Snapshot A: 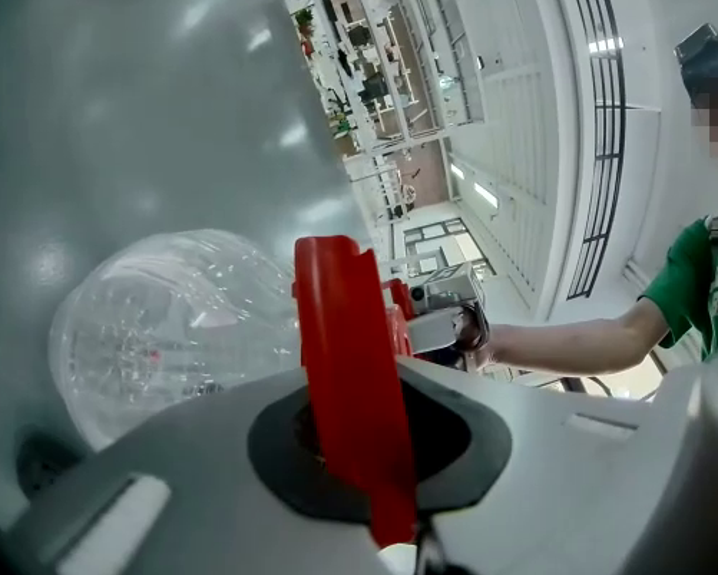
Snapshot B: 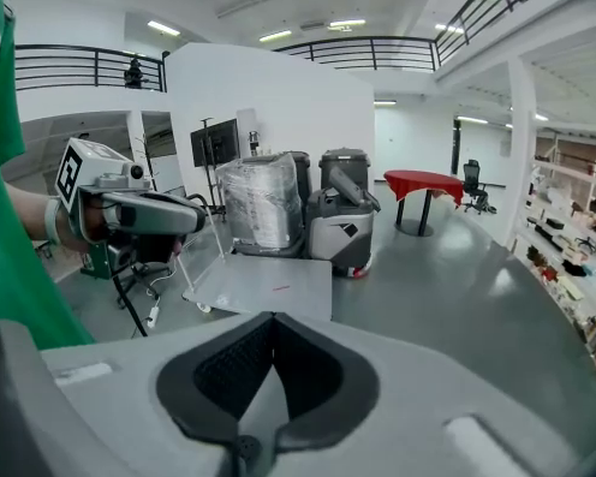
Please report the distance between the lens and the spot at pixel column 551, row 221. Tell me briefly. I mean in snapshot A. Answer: That's 212 cm.
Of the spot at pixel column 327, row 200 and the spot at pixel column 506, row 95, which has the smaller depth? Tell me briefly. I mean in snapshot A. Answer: The spot at pixel column 327, row 200 sits closer.
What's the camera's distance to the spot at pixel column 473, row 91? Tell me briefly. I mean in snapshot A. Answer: Somewhere near 149 cm.
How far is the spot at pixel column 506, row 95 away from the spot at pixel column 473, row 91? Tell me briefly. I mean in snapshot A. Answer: Just about 173 cm.
